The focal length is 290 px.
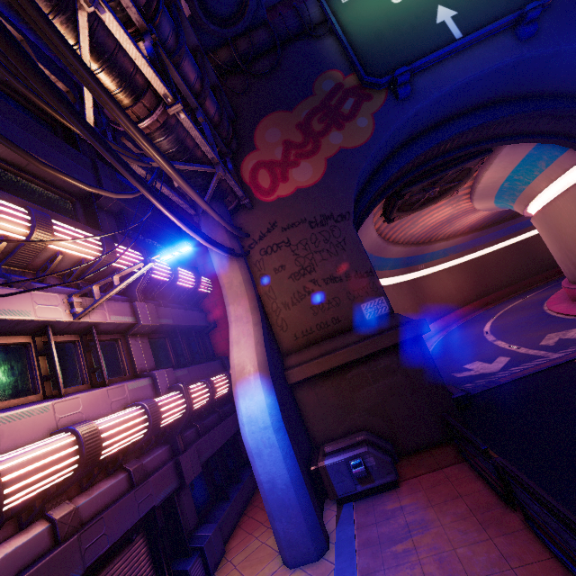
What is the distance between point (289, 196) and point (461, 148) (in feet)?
35.3

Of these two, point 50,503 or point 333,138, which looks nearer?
point 50,503

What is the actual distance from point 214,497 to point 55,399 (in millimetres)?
6759

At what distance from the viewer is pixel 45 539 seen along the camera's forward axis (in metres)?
4.85

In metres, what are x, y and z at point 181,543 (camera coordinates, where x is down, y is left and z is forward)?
(6.79, 2.84, 7.67)

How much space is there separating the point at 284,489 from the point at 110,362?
19.0ft

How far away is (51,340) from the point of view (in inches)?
243

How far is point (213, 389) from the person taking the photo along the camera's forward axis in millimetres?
10266

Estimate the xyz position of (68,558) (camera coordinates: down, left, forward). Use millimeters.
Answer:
(4512, 3656, 4805)

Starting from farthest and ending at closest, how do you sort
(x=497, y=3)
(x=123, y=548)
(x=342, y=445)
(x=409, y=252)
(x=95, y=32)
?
(x=409, y=252) → (x=497, y=3) → (x=342, y=445) → (x=123, y=548) → (x=95, y=32)

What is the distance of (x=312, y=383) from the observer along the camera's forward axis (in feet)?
34.5

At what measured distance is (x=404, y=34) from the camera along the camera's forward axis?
38.0ft

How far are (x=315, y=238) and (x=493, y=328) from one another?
23.4 m

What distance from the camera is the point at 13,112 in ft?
24.6

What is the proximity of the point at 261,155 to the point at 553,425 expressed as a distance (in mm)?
14013

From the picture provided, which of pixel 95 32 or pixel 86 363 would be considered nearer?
pixel 95 32

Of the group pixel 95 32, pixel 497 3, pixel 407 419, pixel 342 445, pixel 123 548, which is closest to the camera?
pixel 95 32

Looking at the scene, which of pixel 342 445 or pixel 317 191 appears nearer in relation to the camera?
pixel 342 445

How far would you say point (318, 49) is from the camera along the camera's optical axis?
1295 cm

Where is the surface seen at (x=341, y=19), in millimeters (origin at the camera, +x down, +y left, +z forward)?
(-11391, -2270, 12211)

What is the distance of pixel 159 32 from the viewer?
300 inches

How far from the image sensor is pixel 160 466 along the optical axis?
7.78 m

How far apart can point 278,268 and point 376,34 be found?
34.1ft
